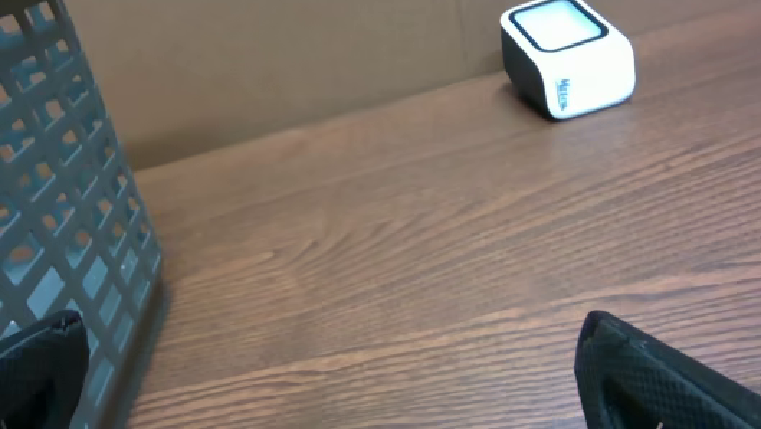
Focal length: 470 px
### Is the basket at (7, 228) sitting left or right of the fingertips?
left

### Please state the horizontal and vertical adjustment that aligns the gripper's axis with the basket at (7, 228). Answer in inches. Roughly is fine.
6 inches to the left, 2 inches down

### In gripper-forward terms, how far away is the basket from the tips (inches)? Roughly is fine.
4 inches

